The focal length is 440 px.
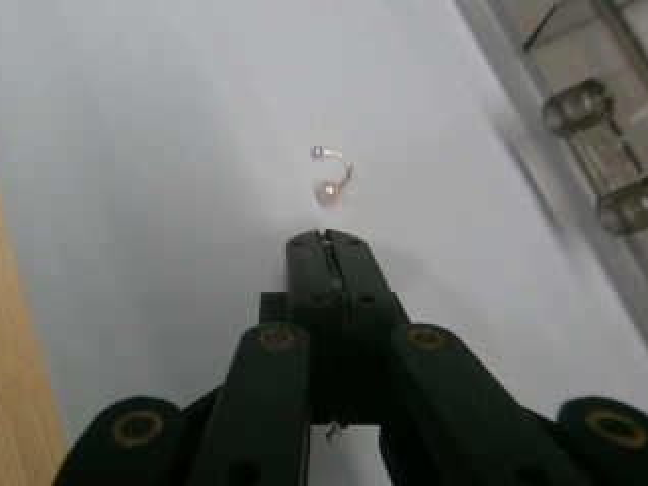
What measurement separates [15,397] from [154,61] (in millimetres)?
111

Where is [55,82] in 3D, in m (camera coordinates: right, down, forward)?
(-0.080, -0.048, 0.124)

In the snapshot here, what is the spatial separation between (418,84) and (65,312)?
115 mm

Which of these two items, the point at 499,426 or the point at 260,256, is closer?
the point at 499,426

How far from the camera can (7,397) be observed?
12.8cm

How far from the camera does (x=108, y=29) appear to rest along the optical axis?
12.6 centimetres

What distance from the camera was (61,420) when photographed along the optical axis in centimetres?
11.0

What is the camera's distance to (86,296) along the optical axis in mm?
115

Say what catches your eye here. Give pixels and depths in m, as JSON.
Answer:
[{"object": "pearl", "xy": [327, 191], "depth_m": 0.118}, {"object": "white mat", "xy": [160, 152], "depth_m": 0.120}]

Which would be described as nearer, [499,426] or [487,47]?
[499,426]

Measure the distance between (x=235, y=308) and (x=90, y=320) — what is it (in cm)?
4.0

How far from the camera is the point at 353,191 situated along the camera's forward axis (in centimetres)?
11.8

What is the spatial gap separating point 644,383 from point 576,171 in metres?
0.054

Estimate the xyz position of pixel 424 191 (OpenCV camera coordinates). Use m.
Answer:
(0.026, -0.014, 0.118)

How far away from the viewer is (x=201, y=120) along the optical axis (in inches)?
4.79

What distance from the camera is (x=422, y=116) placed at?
12.1cm

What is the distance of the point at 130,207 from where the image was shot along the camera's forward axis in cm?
11.8

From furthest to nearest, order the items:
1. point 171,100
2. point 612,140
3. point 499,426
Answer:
point 171,100, point 612,140, point 499,426
